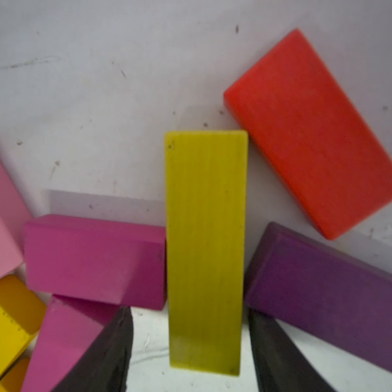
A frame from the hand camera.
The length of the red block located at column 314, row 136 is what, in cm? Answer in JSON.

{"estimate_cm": 6.0}

